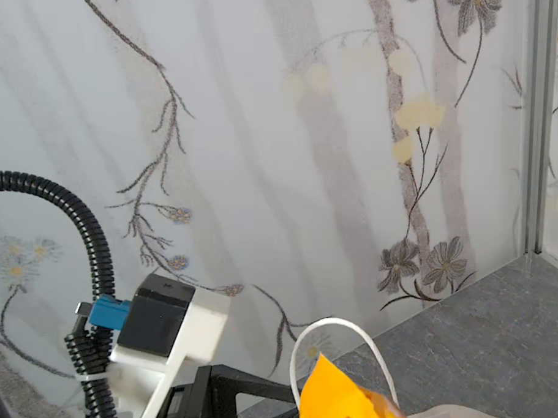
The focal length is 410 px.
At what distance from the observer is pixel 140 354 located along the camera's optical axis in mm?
237

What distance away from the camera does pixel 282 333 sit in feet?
2.280

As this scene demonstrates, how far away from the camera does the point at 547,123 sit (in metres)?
0.638

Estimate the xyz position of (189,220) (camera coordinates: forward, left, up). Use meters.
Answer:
(0.588, 0.104, -0.015)

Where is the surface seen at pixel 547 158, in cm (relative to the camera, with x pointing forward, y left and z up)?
(66.4, -48.1, 9.3)

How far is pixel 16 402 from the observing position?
0.627m

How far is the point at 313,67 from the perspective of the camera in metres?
0.551

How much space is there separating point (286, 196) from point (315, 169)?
0.175 feet

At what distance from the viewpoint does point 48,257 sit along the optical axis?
1.859 feet

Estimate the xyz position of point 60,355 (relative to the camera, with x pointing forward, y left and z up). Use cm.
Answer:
(61.7, 26.1, -17.6)

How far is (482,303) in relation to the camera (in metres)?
0.670

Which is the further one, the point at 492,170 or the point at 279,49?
the point at 492,170

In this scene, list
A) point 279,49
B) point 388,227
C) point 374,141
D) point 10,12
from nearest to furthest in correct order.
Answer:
point 10,12 < point 279,49 < point 374,141 < point 388,227

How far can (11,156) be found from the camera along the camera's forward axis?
20.48 inches

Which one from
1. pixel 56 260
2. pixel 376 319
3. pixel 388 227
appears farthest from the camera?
pixel 376 319

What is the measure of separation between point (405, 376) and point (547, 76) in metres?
0.511

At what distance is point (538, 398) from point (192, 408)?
0.479 meters

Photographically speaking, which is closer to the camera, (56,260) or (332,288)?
(56,260)

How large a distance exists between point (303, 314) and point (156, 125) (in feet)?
1.116

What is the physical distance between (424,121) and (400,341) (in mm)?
341

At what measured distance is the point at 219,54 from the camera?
1.716ft

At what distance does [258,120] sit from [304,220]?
0.491ft
